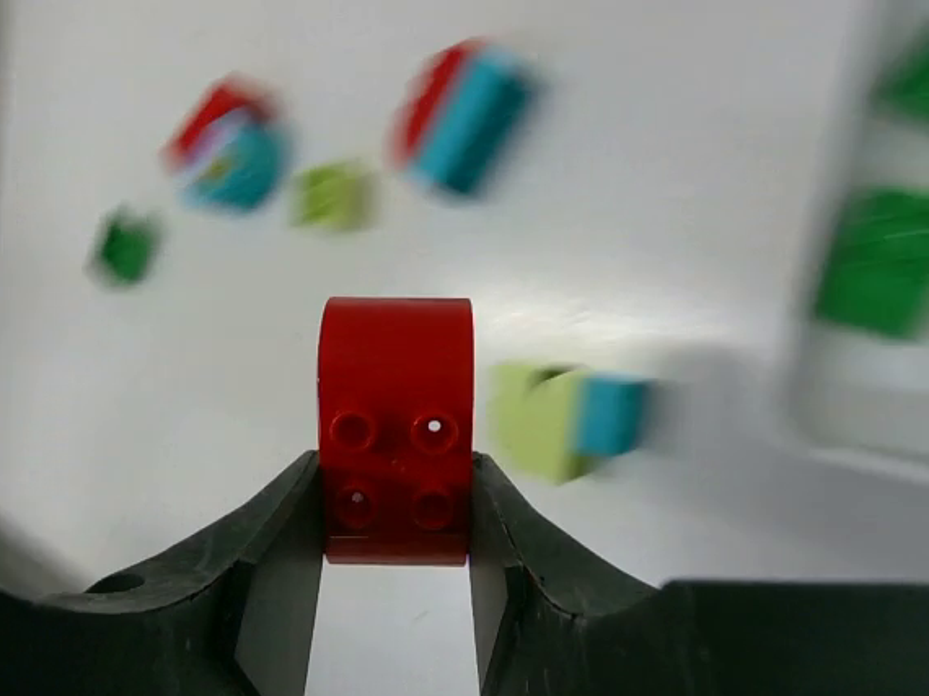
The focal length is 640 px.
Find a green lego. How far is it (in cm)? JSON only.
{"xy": [876, 276], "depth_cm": 21.8}
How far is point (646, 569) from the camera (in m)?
0.276
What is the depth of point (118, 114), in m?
0.500
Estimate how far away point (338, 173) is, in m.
0.344
